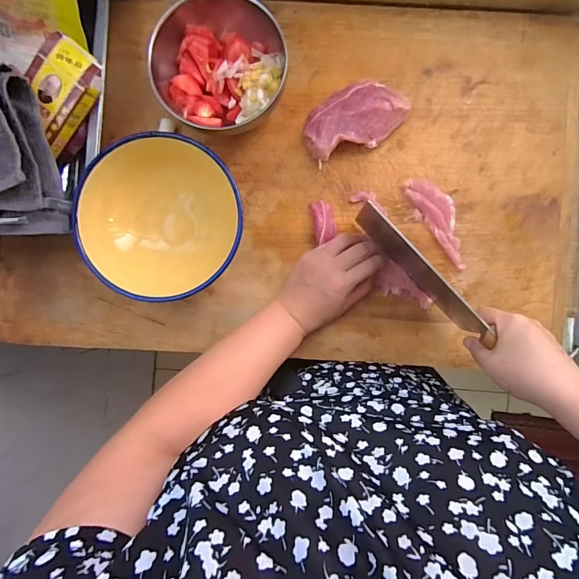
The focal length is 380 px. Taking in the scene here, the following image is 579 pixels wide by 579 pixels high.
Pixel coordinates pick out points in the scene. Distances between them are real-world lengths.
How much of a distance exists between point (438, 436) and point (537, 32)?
0.501 m

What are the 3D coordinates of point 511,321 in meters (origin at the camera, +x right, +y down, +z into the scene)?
(0.212, 0.030, 0.350)

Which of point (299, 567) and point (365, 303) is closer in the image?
point (299, 567)

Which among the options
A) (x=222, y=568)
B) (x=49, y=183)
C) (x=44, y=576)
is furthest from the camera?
(x=49, y=183)

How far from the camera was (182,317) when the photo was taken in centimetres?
48.8

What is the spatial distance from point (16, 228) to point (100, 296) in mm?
112

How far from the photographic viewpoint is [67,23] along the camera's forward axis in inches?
17.41

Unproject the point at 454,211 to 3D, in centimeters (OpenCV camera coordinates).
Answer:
(20.3, -9.6, 45.1)

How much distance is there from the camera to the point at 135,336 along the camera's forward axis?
496 mm

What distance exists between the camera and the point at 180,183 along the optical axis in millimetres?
456

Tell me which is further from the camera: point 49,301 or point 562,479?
point 49,301

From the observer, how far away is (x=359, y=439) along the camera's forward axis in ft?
0.877

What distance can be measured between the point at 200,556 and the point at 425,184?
1.380ft

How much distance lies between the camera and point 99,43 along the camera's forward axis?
44.8cm

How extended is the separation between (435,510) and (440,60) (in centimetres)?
48.7

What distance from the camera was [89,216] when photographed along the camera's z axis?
429 mm

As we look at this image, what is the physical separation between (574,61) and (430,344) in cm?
39.4

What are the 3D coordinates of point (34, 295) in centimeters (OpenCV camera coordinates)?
(-31.4, 0.8, 50.3)

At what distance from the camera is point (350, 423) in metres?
0.279

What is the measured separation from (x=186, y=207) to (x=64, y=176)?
6.25 inches

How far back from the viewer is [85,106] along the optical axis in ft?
1.415

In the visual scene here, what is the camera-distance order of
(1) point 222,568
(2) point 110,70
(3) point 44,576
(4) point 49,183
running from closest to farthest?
1. (1) point 222,568
2. (3) point 44,576
3. (4) point 49,183
4. (2) point 110,70

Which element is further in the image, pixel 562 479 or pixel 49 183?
pixel 49 183
